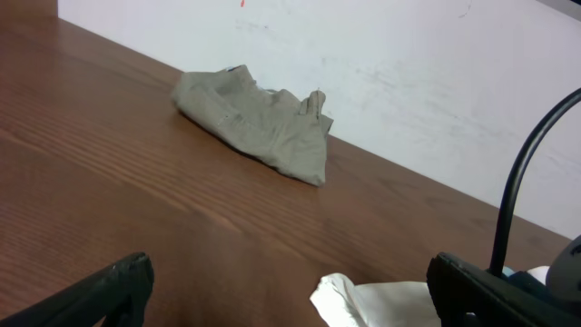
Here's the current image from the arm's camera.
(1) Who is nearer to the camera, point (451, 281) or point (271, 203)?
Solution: point (451, 281)
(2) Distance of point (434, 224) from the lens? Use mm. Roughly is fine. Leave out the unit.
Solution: 494
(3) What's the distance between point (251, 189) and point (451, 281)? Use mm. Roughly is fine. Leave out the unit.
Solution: 324
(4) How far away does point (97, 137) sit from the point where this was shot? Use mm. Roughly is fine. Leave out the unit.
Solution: 361
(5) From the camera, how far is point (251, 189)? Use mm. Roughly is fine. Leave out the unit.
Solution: 392
